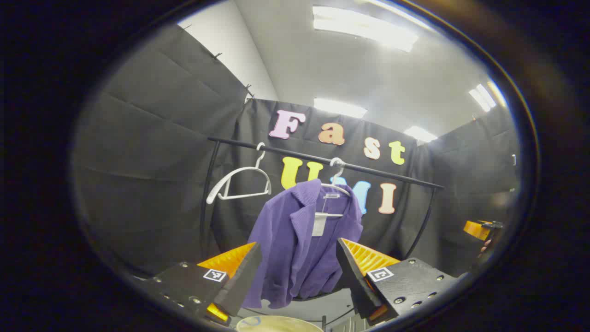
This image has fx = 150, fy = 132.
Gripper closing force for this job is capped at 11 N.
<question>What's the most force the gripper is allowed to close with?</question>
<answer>11 N</answer>
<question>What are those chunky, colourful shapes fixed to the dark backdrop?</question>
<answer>They are decorative letters of the alphabet.</answer>
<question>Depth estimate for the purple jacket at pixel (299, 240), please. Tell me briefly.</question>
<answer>Depth: 307 millimetres.</answer>
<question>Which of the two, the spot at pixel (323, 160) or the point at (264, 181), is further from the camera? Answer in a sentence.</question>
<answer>The point at (264, 181) is deeper.</answer>
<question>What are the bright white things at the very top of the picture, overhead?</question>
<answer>Ceiling lights</answer>
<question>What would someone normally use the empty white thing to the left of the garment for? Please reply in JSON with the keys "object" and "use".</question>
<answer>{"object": "clothes hanger", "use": "hanging up clothes"}</answer>
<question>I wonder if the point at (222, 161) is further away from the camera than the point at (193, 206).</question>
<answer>yes</answer>
